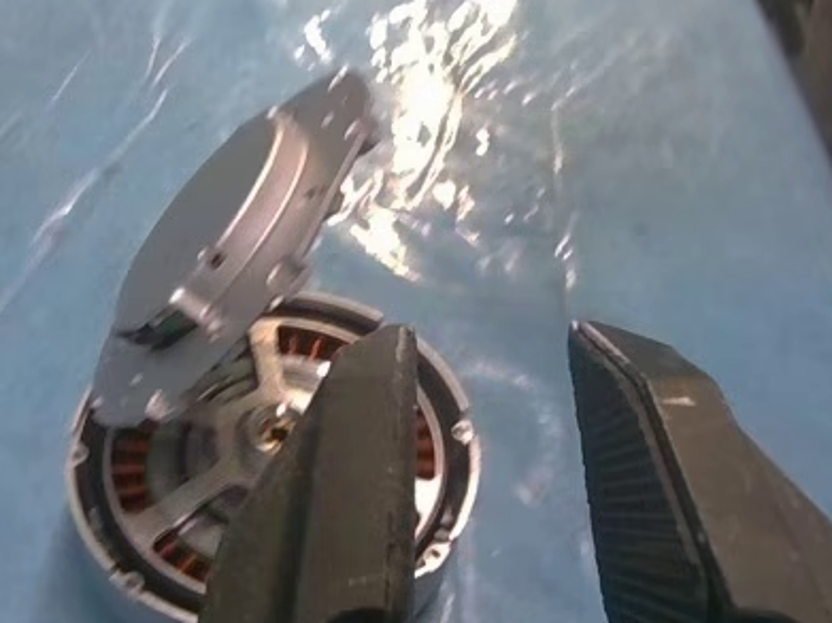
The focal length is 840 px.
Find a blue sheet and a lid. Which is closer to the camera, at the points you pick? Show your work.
Blue sheet: pixel (1, 15), depth ≈ 34.6 cm
Lid: pixel (222, 258), depth ≈ 15.8 cm
Compare the depths: 15.8 < 34.6
Closer: lid
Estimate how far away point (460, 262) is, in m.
0.282
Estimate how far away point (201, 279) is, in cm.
15.7
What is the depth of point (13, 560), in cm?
19.2
